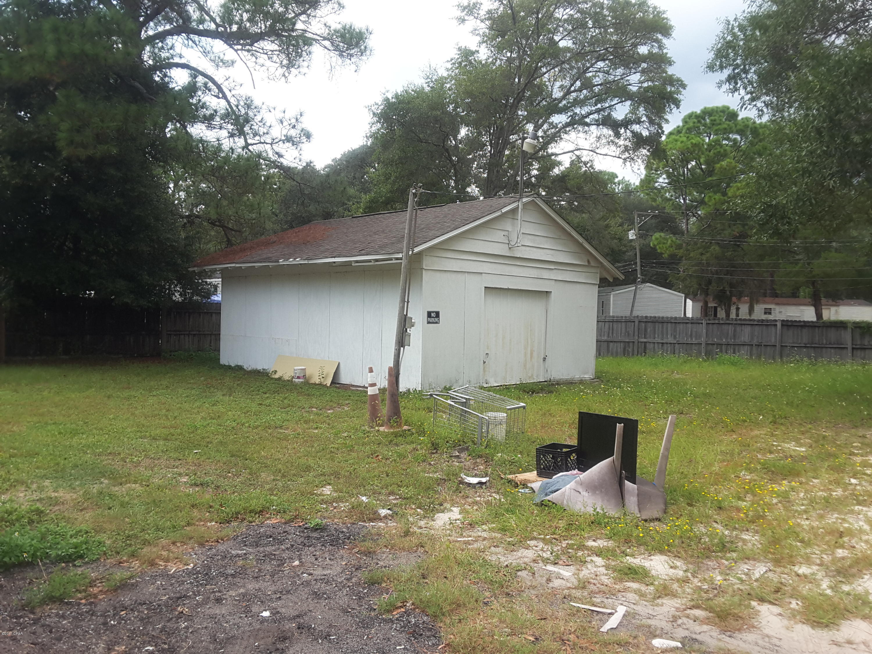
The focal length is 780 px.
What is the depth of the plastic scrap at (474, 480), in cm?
769.7
